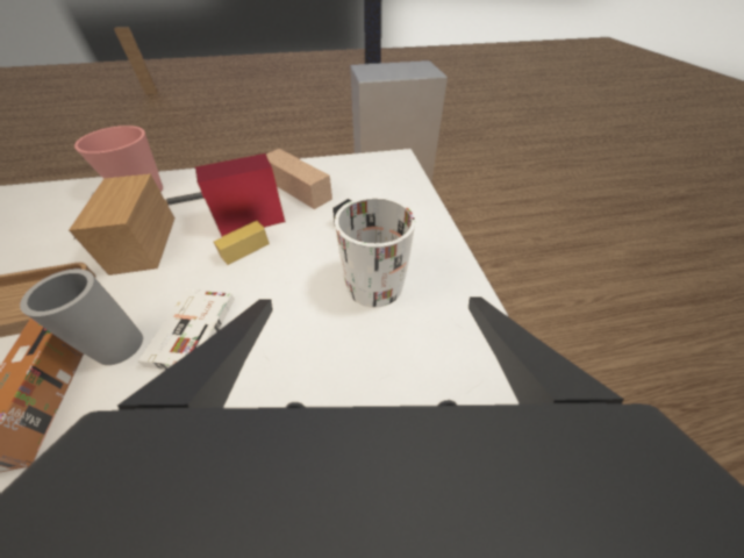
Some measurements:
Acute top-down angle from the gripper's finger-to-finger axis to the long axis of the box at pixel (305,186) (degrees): 43
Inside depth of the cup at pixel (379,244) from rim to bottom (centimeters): 8.5
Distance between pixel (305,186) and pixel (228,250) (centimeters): 13.2
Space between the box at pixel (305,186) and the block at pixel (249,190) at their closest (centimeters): 2.8
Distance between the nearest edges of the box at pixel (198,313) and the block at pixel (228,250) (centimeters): 4.6
